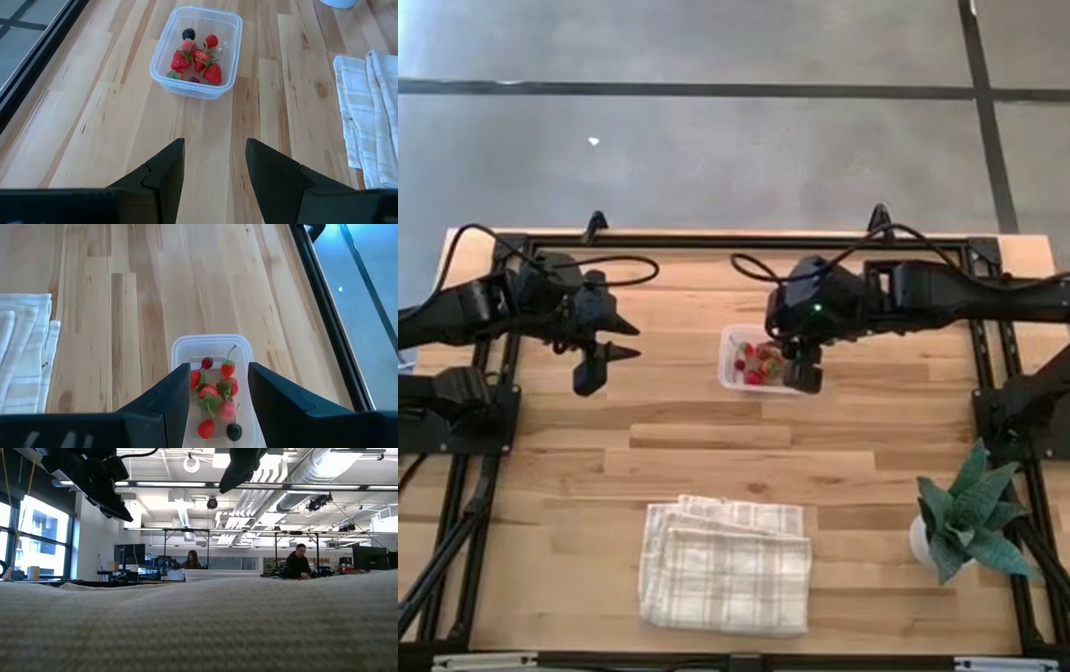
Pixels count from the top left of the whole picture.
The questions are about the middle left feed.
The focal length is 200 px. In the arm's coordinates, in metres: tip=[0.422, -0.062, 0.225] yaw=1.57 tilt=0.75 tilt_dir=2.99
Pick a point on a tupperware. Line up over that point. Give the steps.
Tupperware: at (179, 348)
Going straight down, the gripper lands at: (190, 401)
Gap right in the picture ≈ -0.020 m
Gap up in the picture ≈ 0.085 m
Picture right, in the arm's axes = (cos(yaw), sin(yaw)) = (cos(1.57), sin(1.57)) = (0.001, 1.000)
Picture up, in the arm's axes = (-sin(yaw), cos(yaw)) = (-1.000, 0.001)
Move = gap right · picture right + gap up · picture up = -0.020 · (0.001, 1.000) + 0.085 · (-1.000, 0.001) = (-0.085, -0.020) m
Target = tip + move = (0.422, -0.062) + (-0.085, -0.020) = (0.337, -0.082) m
Length of the move = √((-0.085)² + (-0.020)²) = 0.087 m
Already lined up (within 0.02 m)? 0.087 ≥ 0.02, so no
